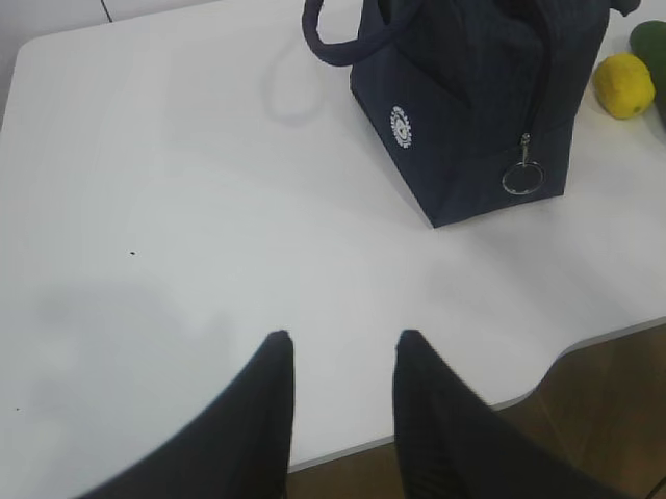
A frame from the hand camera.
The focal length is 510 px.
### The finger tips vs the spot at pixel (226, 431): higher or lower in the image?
In the image, the finger tips appear higher than the spot at pixel (226, 431).

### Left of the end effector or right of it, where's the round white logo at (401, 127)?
The round white logo at (401, 127) is positioned to the gripper's right.

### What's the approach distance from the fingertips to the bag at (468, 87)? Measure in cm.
Only counting the approach direction, the bag at (468, 87) is forward of the fingertip plane by 24.8 cm.

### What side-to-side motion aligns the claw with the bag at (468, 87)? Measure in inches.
Lining my fingers up with the bag at (468, 87) takes a sideways move of 3.3 in to the right.

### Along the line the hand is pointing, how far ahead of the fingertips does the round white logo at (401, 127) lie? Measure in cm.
In the gripper's forward direction, the gap from the tips to the round white logo at (401, 127) measures 33.2 cm.

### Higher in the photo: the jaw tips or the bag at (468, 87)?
The bag at (468, 87) is higher in the photo.

